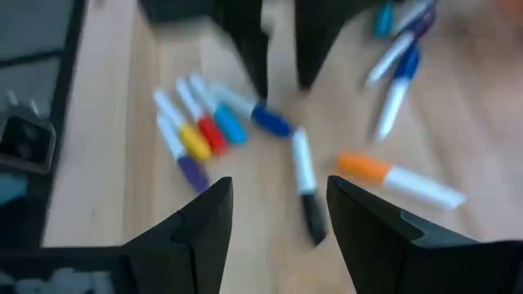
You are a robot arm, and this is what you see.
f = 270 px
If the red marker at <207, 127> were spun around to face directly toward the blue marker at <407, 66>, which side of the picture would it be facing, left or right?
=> Right
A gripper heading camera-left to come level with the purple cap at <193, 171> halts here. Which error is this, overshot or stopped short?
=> Stopped short
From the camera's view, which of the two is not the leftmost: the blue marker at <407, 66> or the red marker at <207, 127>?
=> The blue marker
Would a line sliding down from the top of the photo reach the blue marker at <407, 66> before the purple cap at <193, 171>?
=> Yes
